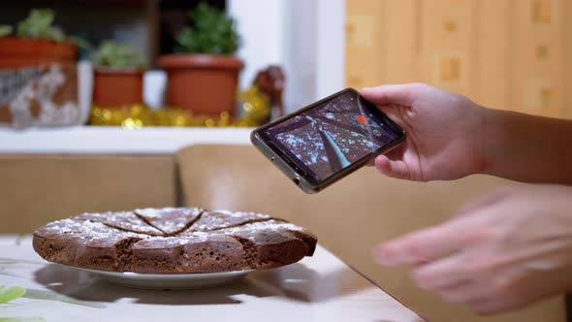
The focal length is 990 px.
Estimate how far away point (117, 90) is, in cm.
186.3
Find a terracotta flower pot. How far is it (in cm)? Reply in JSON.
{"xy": [202, 81], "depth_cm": 189.4}
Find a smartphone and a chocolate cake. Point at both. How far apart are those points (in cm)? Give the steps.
Smartphone: pixel (328, 139), depth ≈ 96.7 cm
Chocolate cake: pixel (174, 241), depth ≈ 89.8 cm
Difference across the image ≈ 17.1 cm
Depth difference = 96.7 - 89.8 = 6.9 cm
Distance = √(difference across the image² + depth difference²) = √(17.1² + 6.9²) = 18.4 cm
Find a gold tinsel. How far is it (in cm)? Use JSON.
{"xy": [184, 116], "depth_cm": 180.7}
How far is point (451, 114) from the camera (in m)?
1.105
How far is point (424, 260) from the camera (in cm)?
73.1
